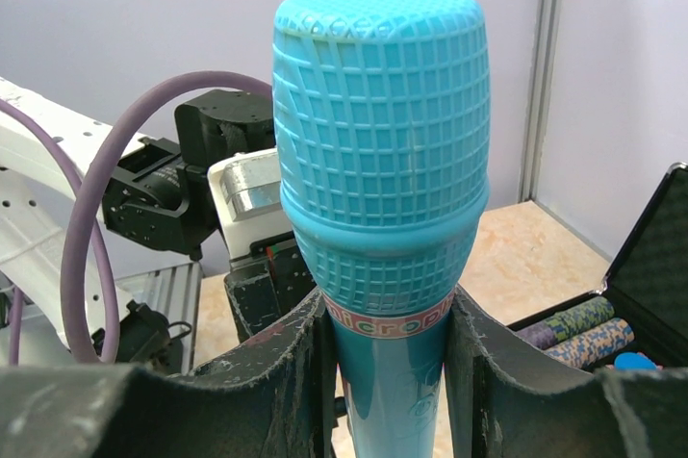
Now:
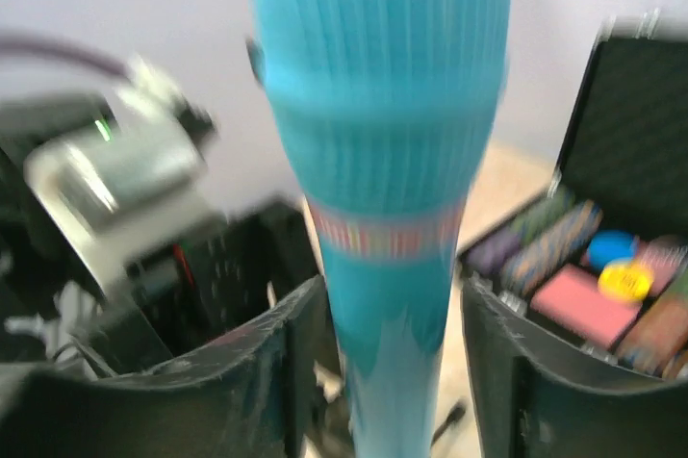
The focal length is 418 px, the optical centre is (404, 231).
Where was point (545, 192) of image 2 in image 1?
[590, 294]
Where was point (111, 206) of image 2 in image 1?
moved
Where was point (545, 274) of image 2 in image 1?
hidden
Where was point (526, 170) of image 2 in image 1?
[584, 261]
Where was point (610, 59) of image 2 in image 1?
[679, 190]
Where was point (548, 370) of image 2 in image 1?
on the gripper
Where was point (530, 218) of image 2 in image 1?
[568, 318]
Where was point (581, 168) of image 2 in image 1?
[630, 281]
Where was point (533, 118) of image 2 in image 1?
[602, 214]
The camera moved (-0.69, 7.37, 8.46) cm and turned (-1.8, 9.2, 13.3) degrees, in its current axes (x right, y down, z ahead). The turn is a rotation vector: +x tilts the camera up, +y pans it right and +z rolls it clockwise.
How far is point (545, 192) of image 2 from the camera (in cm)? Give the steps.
In image 1: (590, 294)
Lens distortion: small
Corrected for the turn = (590, 294) rotated by (1.8, -9.2, -13.3) degrees = (522, 243)
Disparity in y = 243 − 192 = 51 px
Pixels from centre = 243 − 231 = 12 px
Depth = (focal length × move down − pixels from centre × move ahead) ÷ disparity = (418 × 7.37 − 12 × 8.46) ÷ 51 = (3080.66 − 101.52) ÷ 51 = 2979.14 ÷ 51 = 58.4 cm
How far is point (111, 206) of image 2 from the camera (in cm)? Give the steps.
In image 1: it moved, so can't triangulate
Depth by eye ≈ 15.2 cm
